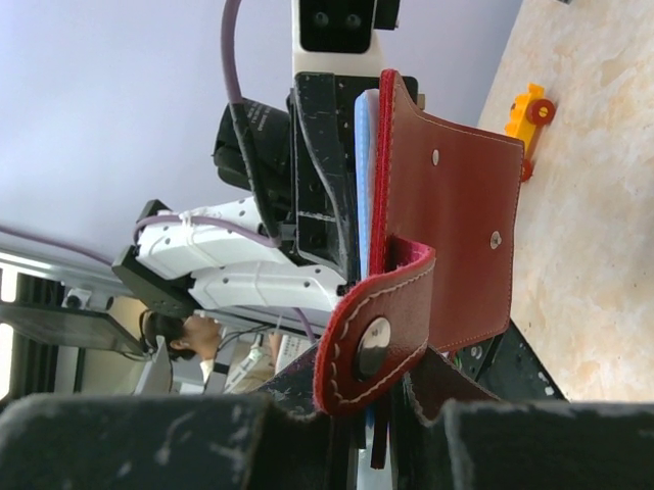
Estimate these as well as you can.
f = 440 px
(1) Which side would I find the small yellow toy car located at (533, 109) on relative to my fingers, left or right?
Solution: right
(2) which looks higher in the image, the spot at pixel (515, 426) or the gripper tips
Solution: the gripper tips
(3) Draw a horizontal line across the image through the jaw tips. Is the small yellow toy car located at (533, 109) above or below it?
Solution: above
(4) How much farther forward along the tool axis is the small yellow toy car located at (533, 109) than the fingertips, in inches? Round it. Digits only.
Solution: 13
